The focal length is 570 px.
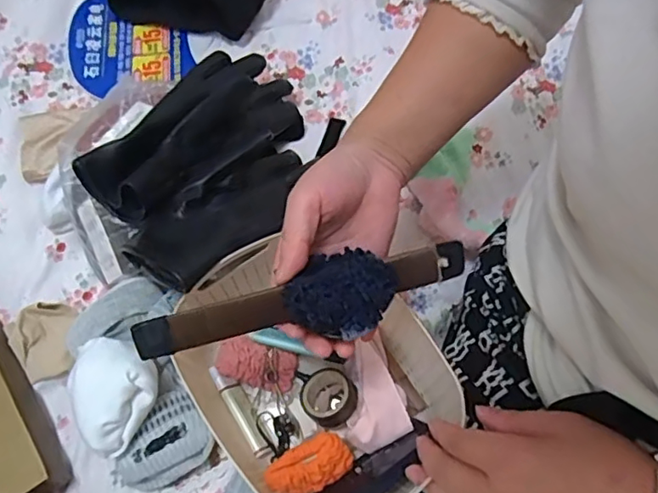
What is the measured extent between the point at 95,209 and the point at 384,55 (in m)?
0.360

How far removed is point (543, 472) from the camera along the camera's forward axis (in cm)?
31.2

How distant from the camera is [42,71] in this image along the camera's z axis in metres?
0.620

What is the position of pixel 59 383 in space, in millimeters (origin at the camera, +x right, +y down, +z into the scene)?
(-234, 120, 494)

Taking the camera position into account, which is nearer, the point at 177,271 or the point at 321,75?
the point at 177,271

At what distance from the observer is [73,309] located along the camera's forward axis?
52.2cm

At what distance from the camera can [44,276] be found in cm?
53.2

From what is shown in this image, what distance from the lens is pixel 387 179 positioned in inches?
15.25

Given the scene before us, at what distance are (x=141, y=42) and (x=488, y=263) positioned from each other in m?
0.460

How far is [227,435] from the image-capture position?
0.464m

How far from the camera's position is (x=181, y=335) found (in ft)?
1.113

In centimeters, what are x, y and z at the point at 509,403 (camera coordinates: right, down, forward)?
(13.4, 11.7, 43.0)

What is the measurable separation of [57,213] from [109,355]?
0.587 feet

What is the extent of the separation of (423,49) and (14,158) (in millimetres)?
428

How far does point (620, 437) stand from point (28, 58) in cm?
65.7

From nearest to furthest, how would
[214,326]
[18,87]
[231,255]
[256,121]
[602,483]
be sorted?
[602,483]
[214,326]
[231,255]
[256,121]
[18,87]

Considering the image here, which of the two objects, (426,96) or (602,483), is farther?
(426,96)

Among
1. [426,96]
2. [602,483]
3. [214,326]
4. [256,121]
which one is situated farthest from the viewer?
[256,121]

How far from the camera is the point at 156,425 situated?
457 mm

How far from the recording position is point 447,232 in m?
0.536

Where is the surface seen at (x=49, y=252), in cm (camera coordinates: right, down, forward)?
(-26.6, 0.6, 54.1)

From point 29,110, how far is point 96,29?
12.9 cm
